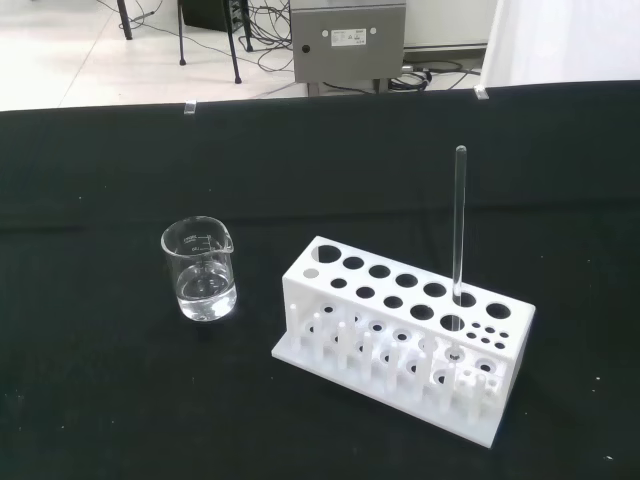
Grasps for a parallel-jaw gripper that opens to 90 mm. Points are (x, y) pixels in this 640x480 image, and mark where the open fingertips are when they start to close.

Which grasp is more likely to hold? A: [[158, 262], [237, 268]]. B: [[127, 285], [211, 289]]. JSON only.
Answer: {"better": "A", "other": "slips"}

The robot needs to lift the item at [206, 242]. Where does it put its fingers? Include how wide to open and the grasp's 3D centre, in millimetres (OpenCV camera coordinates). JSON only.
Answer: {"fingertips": [[156, 266], [241, 248]], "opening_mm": 90, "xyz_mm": [-131, 18, 649]}

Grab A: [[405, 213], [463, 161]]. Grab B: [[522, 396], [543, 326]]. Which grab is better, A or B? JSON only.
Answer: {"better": "A", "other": "off_balance"}

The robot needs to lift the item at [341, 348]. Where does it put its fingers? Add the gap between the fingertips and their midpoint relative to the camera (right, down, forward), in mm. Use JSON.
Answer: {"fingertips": [[426, 185], [476, 171]], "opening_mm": 47, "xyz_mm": [104, -51, 493]}

